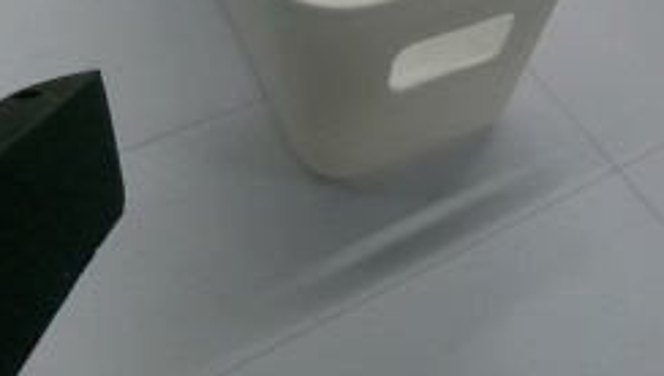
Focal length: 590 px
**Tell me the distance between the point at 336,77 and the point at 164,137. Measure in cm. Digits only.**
9.8

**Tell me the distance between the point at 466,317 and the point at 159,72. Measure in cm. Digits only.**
15.6

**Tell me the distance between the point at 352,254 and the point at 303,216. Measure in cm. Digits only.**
2.3

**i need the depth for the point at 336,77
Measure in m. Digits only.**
0.160

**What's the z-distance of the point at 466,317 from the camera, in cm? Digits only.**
19.5

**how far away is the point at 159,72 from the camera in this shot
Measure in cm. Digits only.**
24.8

